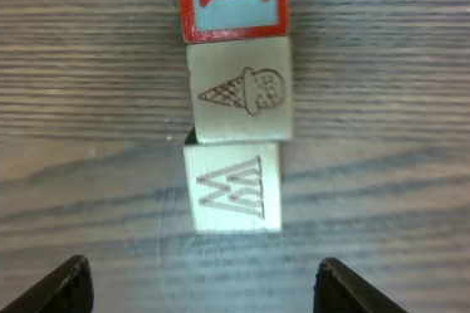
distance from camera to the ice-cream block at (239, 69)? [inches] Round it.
5 inches.
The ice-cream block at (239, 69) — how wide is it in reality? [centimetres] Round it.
3 centimetres.
